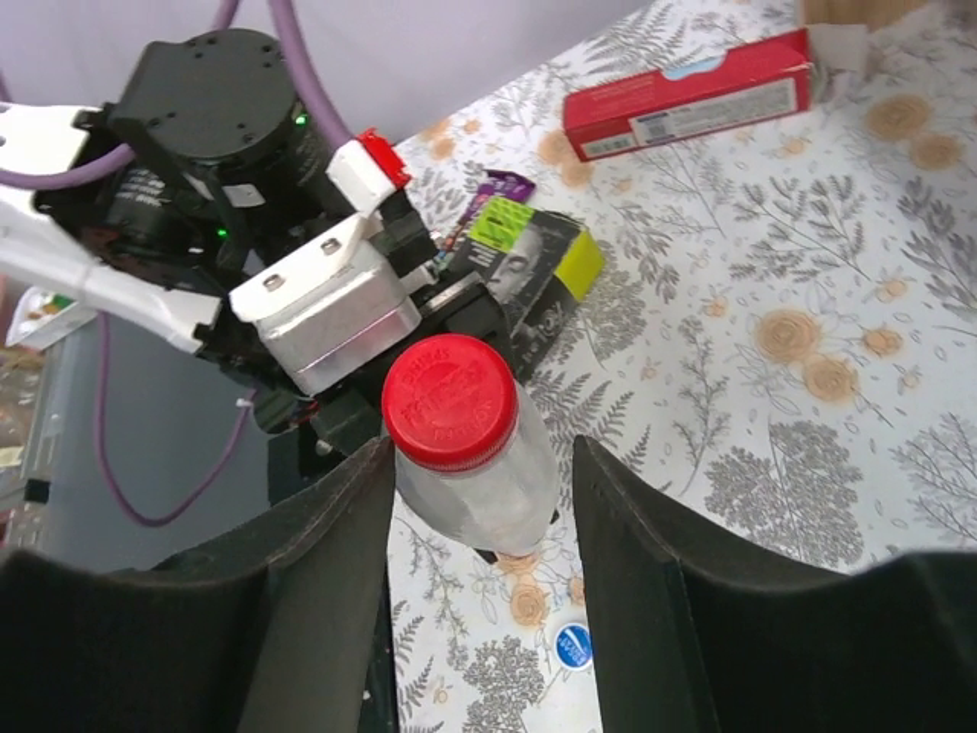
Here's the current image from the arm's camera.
> If a flash went off at the camera, which object would its light reach last, the blue-white cap at (574, 649) or the red cap at (449, 403)?
the blue-white cap
> In pixel coordinates where y counts downward from the top row, which of the red cap at (449, 403) or the blue-white cap at (574, 649) has the larger y value?
the blue-white cap
